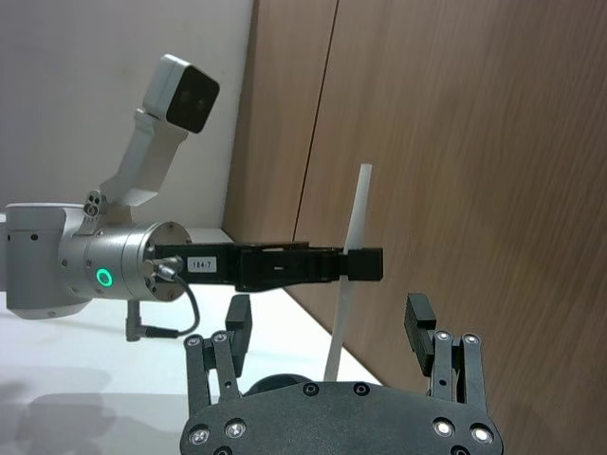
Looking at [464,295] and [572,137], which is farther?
[464,295]

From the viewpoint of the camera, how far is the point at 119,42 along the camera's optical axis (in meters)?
0.722

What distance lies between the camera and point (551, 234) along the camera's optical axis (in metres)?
0.308

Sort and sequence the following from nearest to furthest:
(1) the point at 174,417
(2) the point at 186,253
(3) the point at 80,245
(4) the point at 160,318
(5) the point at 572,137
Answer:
(2) the point at 186,253 < (3) the point at 80,245 < (5) the point at 572,137 < (1) the point at 174,417 < (4) the point at 160,318

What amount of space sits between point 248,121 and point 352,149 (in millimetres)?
401

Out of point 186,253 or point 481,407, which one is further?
point 186,253

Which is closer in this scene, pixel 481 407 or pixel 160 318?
pixel 481 407

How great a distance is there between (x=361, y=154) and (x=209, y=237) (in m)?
0.512

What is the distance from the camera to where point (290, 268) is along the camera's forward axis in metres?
0.207

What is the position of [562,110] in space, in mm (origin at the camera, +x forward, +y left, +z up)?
(301, -210, 96)

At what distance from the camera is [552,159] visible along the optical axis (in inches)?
12.12

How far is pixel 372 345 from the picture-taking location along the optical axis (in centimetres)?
49.2

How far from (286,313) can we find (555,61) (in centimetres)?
47.2

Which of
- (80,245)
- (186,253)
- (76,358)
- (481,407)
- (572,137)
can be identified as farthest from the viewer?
(76,358)

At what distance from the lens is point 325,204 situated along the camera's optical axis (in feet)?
1.925

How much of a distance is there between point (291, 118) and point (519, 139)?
0.429 m

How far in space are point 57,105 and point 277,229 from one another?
0.486m

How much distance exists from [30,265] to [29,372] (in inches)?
8.12

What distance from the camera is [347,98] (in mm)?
542

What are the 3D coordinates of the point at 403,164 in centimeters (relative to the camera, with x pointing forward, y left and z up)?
(45.0, -11.9, 7.6)

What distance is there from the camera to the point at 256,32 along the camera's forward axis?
81.9cm

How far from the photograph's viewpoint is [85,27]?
0.688m

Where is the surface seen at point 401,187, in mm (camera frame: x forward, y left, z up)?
(452, -117, 49)
